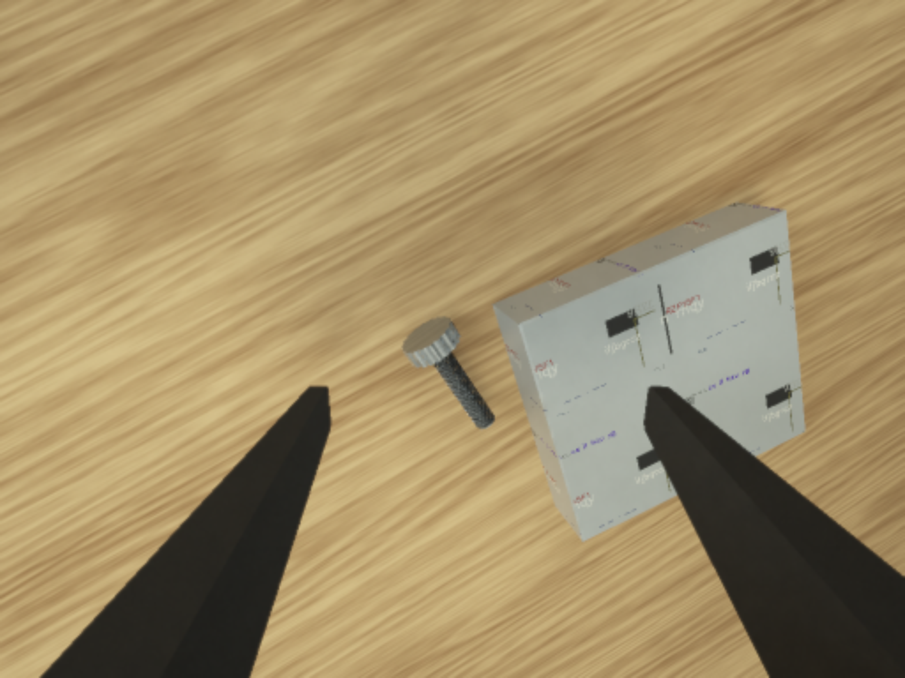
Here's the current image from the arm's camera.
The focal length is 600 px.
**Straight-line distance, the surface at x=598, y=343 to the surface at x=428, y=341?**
5.7cm

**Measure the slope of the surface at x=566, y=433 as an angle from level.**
0 deg

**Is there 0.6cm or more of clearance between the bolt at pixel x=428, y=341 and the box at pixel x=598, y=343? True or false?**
true

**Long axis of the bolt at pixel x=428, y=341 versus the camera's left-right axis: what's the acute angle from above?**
58 deg

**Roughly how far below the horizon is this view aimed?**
65 deg

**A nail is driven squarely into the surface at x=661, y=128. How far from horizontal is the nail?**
90 deg

